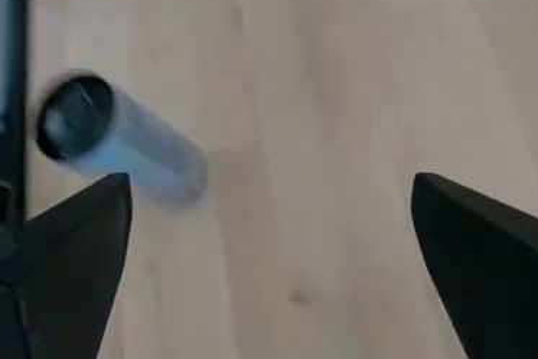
[request] Tell me how much farther the gripper must advance to line up with the can @ 101,134.
[reply] The along-axis distance from the fingertips to the can @ 101,134 works out to 0.142 metres.
[request] Please check if the fingers are aligned to the can @ 101,134 within 0.05 metres. (yes/no)
[reply] No.
